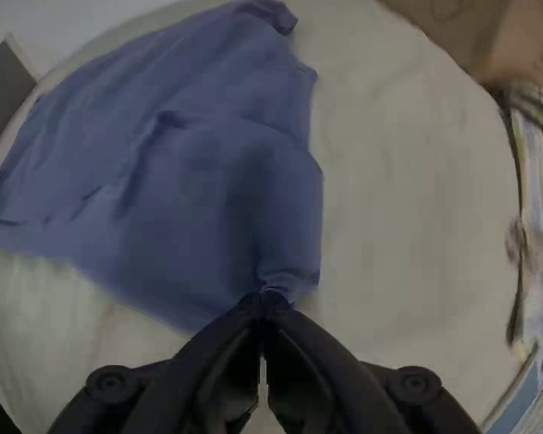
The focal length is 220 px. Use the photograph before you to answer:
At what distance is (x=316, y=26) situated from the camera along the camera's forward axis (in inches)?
8.39

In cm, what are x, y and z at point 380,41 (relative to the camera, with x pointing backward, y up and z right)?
(-19.6, 22.7, 14.5)

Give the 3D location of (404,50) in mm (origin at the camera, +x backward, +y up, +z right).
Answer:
(-188, 213, 176)

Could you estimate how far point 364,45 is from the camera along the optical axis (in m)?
0.19

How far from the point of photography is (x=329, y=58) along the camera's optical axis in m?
0.18

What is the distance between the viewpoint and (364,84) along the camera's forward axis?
161 mm

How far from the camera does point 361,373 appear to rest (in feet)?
0.17

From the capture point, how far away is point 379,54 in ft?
0.60

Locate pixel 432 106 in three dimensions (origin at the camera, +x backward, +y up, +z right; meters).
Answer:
(-0.149, 0.102, 0.154)

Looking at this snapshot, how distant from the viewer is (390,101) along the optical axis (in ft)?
0.50

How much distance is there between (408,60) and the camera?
0.584ft

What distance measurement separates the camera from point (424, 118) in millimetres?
145
